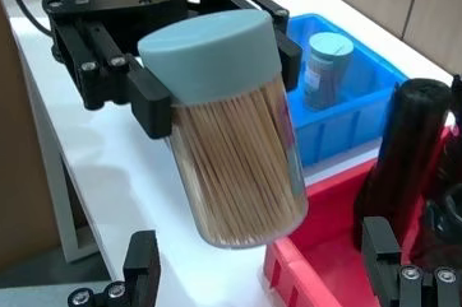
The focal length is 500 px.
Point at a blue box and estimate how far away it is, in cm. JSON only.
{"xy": [329, 131], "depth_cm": 50.1}
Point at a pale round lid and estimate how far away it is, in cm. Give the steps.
Position in the image: (213, 56)
Opposite edges: (149, 71), (275, 43)
Apparent size = sqrt((275 - 149)^2 + (71 - 43)^2) = 129 px
Physical size: about 4.4 cm
Distance from the camera = focal length * physical size / apparent size = 500 * 4.4 / 129 = 17.1 cm
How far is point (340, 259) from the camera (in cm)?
42.0
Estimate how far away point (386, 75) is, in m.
0.55
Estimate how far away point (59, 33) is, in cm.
19.0
